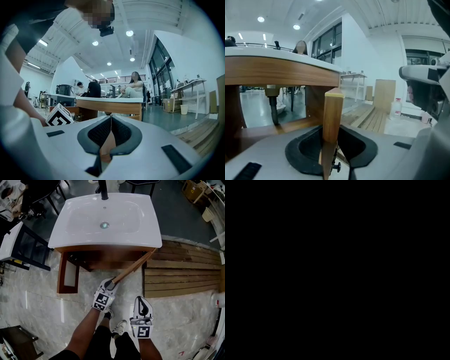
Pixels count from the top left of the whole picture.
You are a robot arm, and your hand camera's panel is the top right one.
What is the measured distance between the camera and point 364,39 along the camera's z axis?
2.07 m

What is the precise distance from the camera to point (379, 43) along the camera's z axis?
5.793 feet

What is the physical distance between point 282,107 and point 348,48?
2912 millimetres

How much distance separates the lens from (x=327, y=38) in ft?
12.54

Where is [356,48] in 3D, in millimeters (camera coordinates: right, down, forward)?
(758, -1594, 2285)

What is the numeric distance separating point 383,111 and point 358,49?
7.347ft

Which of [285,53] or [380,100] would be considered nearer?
[285,53]

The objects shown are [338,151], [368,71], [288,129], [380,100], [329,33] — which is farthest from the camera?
[329,33]

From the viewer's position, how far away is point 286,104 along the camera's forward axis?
36.50 inches

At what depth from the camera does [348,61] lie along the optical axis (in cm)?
253.0

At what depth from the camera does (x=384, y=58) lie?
1747mm

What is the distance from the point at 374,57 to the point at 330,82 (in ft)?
7.53

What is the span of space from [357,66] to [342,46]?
1257 mm

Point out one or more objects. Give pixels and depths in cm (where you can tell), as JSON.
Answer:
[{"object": "small dark knob", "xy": [336, 167]}, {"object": "drain pipe", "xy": [272, 105], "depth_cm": 23.2}]

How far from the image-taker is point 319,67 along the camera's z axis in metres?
0.23

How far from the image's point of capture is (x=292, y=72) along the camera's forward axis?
16.2 centimetres

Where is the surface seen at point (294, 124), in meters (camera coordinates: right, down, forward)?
(-0.260, 0.212, 0.326)

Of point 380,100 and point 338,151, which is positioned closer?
point 338,151
